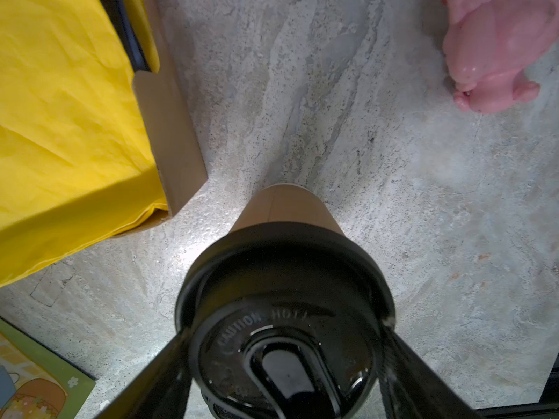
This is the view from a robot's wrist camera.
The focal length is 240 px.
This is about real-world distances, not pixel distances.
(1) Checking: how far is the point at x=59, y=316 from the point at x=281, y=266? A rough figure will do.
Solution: 26 centimetres
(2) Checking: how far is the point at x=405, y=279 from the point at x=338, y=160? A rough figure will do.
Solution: 12 centimetres
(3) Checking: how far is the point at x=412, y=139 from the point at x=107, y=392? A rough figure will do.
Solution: 38 centimetres
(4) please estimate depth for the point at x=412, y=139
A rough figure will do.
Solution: 16 centimetres
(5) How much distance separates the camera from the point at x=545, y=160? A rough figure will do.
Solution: 16 centimetres
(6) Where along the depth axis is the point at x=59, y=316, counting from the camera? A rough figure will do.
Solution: 22 centimetres
